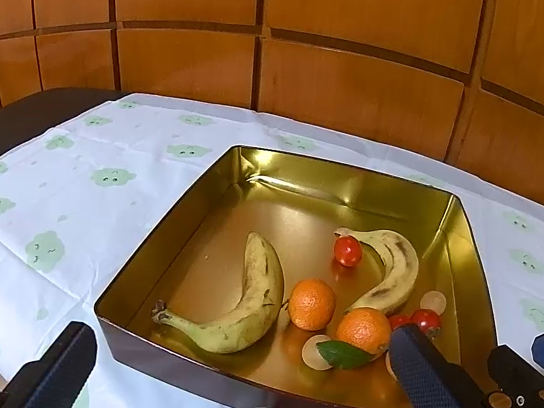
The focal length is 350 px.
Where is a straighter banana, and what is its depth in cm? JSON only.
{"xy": [243, 326], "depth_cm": 23.6}
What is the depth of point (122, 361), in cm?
22.9
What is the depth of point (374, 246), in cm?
33.3
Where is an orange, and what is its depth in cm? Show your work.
Pixel: (313, 300)
Endpoints: (305, 330), (318, 279)
Size in the image = √((318 - 305)² + (330 - 279)²) = 53 px
Actual size ≈ 4.0 cm
Distance = focal length · actual size / size in the image = 350 · 4.0 / 53 = 26.4 cm
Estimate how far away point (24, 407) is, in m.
0.063
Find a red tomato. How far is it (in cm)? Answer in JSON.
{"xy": [348, 251], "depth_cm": 30.9}
